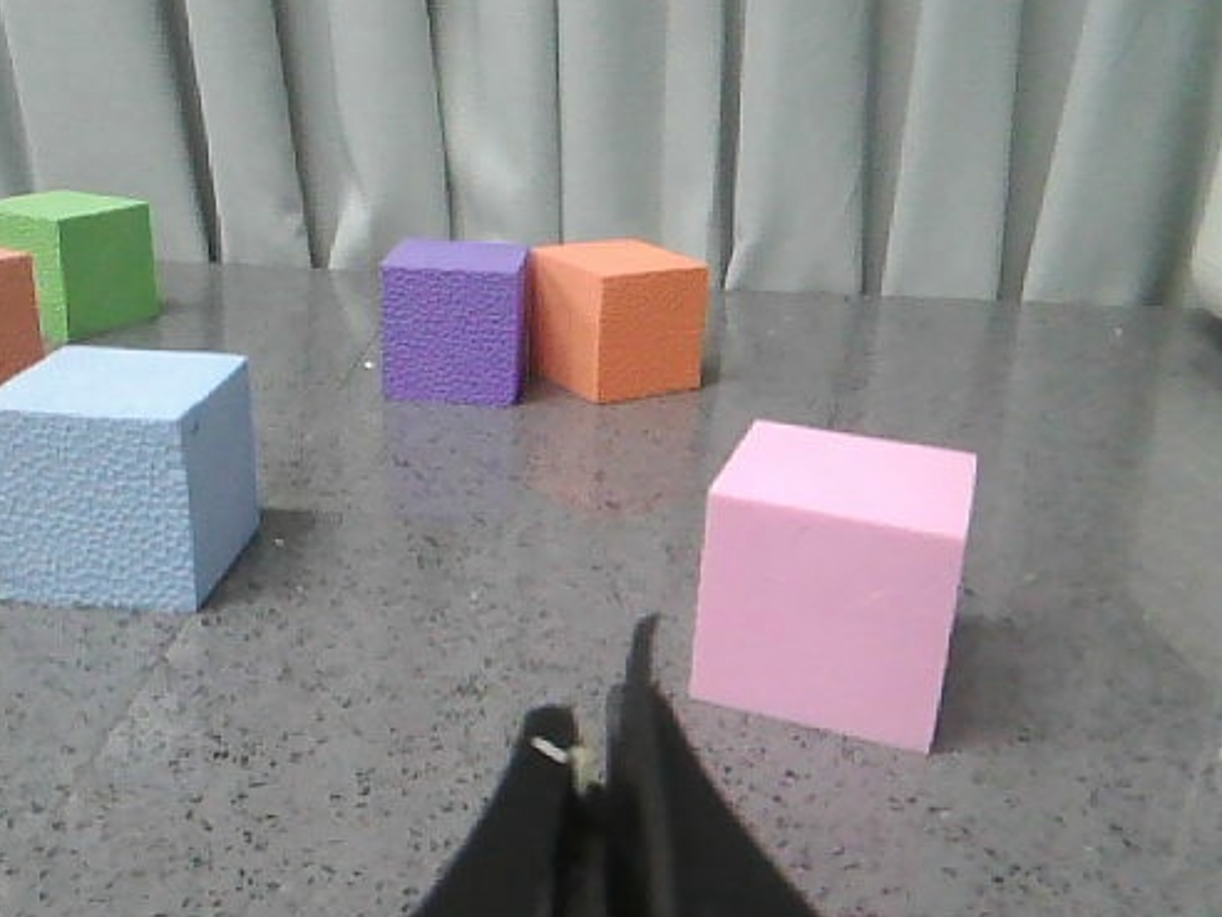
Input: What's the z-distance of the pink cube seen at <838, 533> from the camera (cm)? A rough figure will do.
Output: The camera is 29 cm from the pink cube seen at <838, 533>.
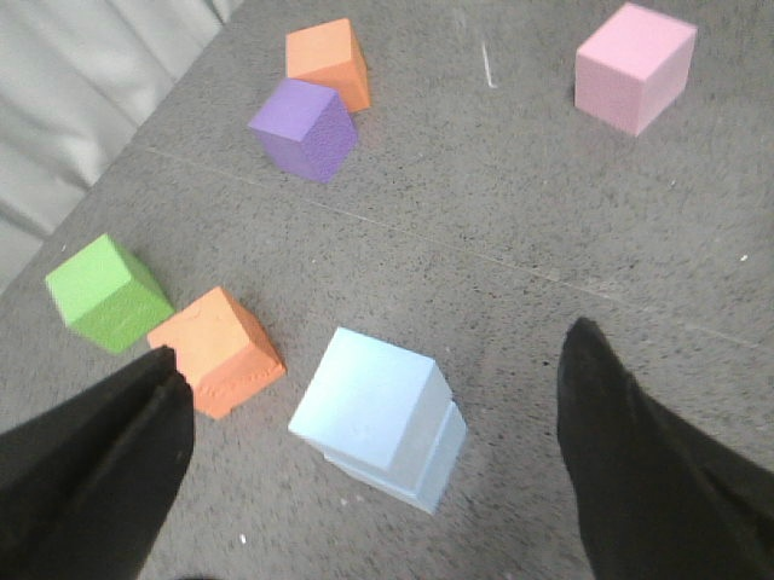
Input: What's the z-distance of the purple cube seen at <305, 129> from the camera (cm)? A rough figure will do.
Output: The camera is 50 cm from the purple cube seen at <305, 129>.
